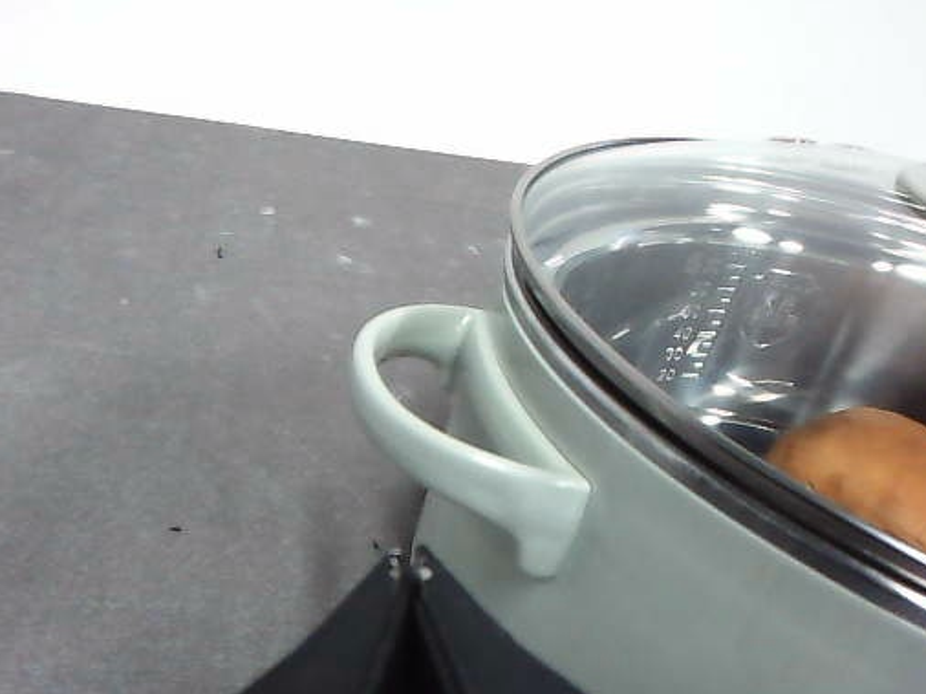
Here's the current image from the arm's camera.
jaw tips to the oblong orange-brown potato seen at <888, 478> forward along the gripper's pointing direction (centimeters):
11
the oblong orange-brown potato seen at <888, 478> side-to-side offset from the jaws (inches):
6 right
